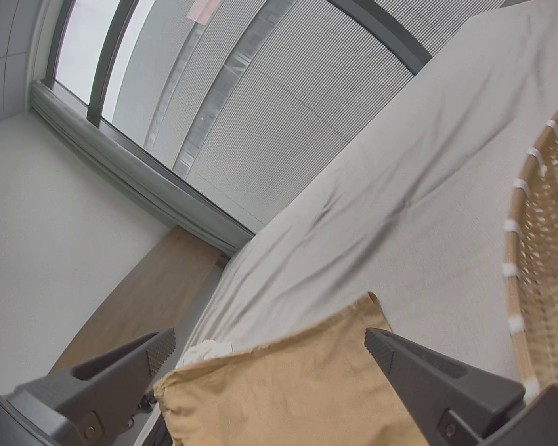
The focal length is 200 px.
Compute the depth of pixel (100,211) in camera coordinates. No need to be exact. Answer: 1108 mm
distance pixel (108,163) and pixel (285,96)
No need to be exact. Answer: 1272 mm
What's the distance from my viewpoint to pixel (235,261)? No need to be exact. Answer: 1256 mm
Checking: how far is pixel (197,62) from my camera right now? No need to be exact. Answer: 910 mm
